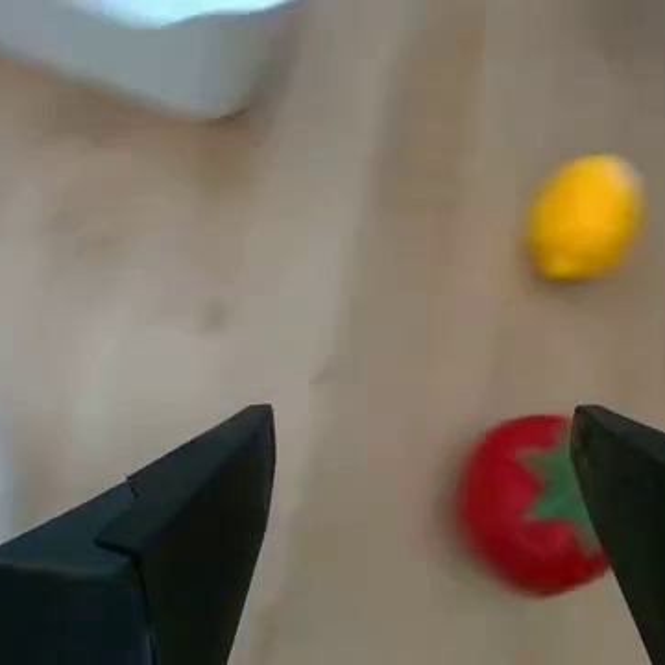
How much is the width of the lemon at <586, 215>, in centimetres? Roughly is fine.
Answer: about 5 centimetres
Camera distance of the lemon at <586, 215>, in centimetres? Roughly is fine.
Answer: about 28 centimetres
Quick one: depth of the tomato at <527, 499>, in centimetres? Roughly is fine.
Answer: about 22 centimetres
